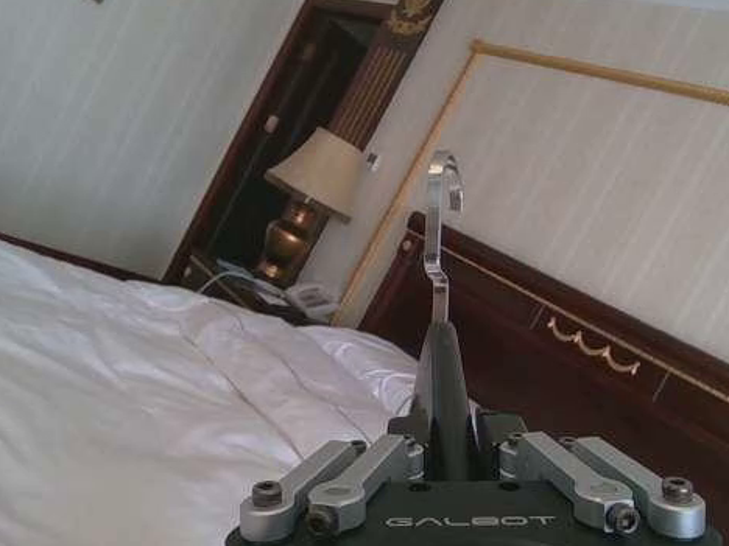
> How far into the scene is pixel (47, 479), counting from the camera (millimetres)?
796 mm.
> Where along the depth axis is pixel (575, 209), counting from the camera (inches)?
86.2 in.
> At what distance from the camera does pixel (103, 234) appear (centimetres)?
370.1 cm.
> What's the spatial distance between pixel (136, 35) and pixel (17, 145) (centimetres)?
83.5 cm.
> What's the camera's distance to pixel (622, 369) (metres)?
1.855 m.
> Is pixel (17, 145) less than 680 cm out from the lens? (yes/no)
Yes.
